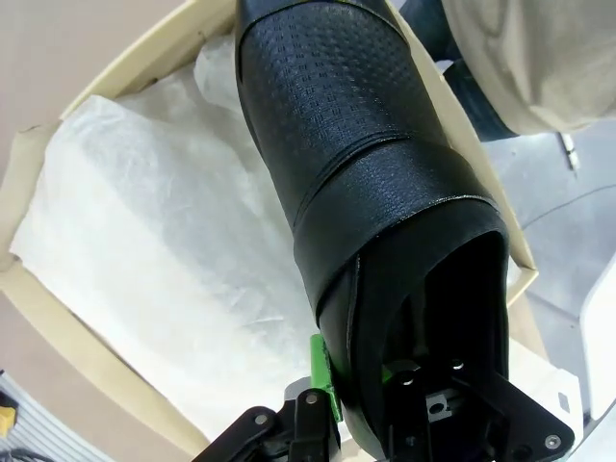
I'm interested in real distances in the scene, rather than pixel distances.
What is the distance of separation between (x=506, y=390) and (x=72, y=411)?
0.507 meters

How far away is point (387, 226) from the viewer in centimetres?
9.0

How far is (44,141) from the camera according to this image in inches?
7.04

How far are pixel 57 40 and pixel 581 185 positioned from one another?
1.696 metres

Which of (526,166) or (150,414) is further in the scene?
(526,166)

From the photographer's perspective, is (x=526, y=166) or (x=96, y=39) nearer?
(x=96, y=39)

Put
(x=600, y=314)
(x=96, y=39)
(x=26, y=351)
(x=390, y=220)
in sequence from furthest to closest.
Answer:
(x=600, y=314), (x=26, y=351), (x=96, y=39), (x=390, y=220)

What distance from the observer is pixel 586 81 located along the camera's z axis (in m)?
0.236

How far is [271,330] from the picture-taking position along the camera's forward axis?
0.239 meters

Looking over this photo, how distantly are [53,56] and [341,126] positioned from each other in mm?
322

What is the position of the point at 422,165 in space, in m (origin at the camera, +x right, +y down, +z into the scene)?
(0.031, -0.025, 0.096)

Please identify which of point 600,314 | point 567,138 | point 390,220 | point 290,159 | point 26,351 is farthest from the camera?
point 567,138

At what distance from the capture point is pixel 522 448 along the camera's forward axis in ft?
0.223

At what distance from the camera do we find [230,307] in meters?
0.232

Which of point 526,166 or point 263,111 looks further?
point 526,166

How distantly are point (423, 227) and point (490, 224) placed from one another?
0.024 meters

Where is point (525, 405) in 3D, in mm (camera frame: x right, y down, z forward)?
(62, 46, 82)

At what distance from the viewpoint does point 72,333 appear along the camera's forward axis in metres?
0.294

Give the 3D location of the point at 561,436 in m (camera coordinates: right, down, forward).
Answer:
(0.066, 0.050, 0.066)

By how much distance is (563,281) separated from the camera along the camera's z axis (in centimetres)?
131.6

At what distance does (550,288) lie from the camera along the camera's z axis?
4.317 ft

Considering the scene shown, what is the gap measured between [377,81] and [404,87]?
0.037 ft

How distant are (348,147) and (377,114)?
0.016 metres
